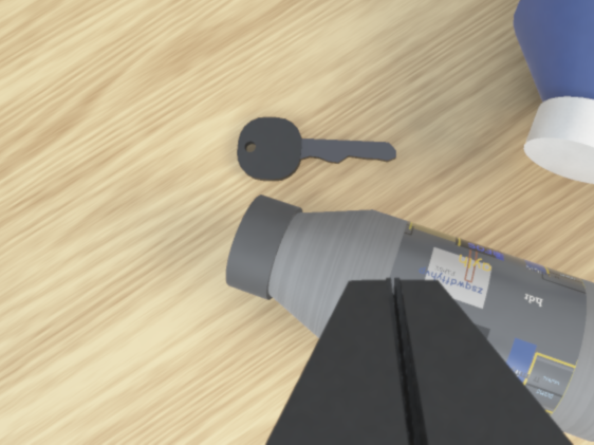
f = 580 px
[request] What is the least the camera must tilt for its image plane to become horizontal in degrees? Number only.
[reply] 12
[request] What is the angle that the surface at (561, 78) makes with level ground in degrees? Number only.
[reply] 63
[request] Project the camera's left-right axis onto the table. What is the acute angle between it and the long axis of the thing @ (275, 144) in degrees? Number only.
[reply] 4
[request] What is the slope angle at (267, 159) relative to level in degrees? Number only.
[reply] 0
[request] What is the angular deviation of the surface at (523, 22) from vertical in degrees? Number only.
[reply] 2
